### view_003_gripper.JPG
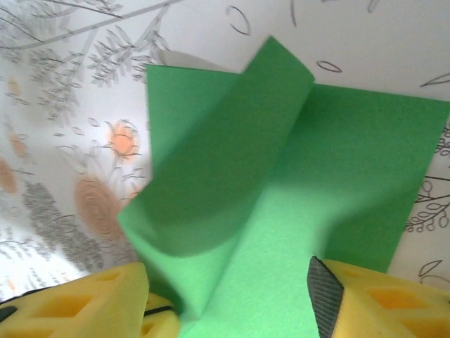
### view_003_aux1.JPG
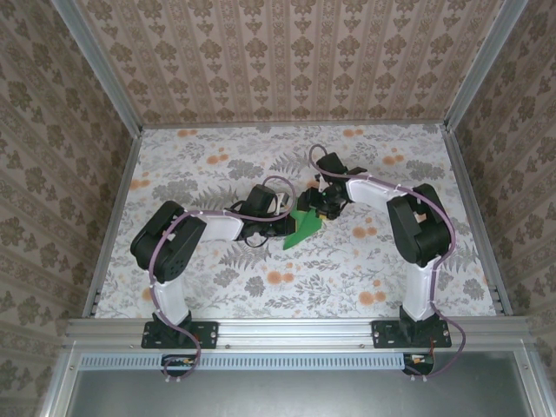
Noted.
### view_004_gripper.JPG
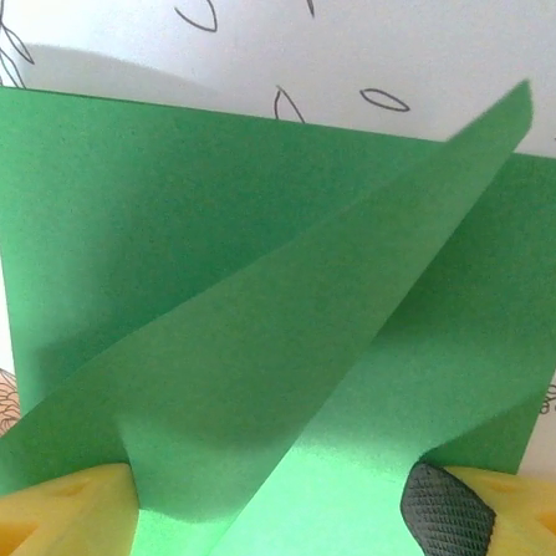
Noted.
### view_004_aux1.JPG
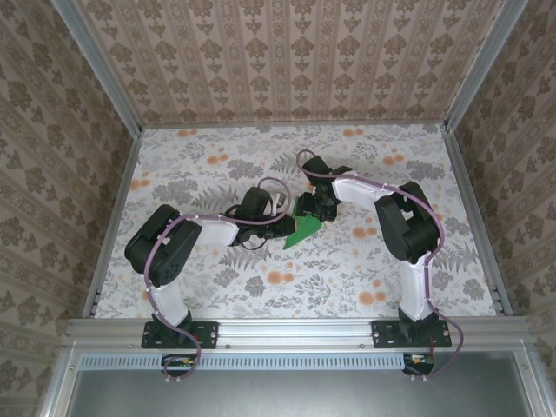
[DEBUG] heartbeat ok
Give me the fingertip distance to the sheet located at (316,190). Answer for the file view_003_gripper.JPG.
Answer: 4.1 cm
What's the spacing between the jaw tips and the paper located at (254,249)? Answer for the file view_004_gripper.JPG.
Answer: 4.6 cm
